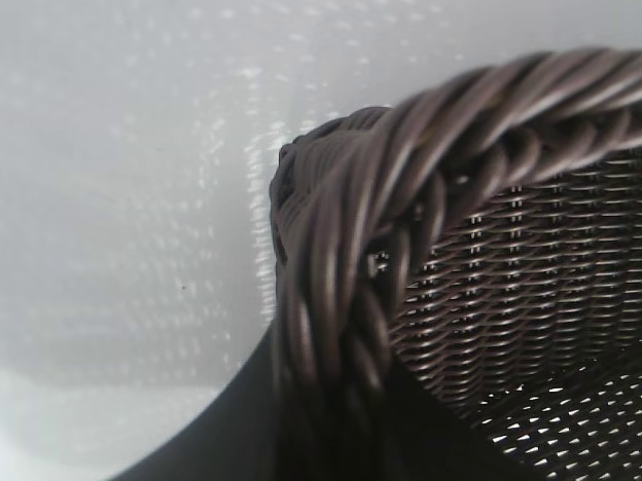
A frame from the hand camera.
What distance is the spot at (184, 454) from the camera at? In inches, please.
Roughly 2.7 in from the viewpoint.
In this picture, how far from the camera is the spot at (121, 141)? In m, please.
That's 0.187 m.
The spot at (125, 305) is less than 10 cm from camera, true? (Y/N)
N
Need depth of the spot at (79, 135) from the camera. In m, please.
The camera is 0.182 m from the spot at (79, 135).
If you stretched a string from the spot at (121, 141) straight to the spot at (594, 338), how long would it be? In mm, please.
It comes to 217 mm.
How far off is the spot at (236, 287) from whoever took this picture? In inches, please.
I'd say 8.6 in.
